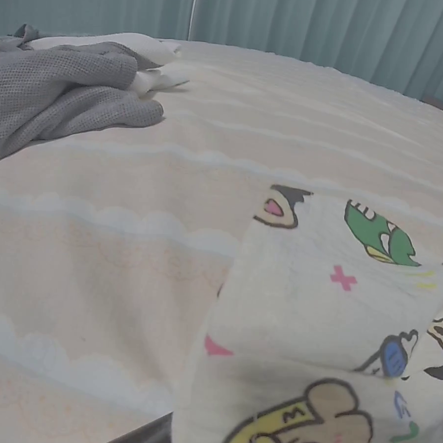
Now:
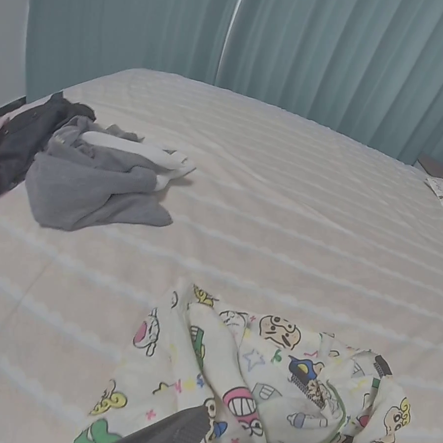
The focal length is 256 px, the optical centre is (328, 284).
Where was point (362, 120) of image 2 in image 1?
[358, 60]
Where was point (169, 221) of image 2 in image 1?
[160, 117]
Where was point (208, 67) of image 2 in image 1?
[178, 28]
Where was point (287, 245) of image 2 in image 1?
[353, 144]
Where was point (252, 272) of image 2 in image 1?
[322, 167]
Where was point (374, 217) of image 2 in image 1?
[425, 133]
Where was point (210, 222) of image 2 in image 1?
[227, 117]
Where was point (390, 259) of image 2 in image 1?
out of view
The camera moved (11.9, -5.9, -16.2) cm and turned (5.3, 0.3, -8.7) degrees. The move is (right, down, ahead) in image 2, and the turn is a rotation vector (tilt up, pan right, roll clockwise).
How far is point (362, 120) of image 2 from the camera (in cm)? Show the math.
Same point in image 1: (358, 60)
Lens distortion: too large to triangulate
Depth ≈ 129.5 cm
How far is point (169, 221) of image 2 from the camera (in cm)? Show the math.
Same point in image 1: (160, 117)
Lens distortion: too large to triangulate
Depth ≈ 35.5 cm
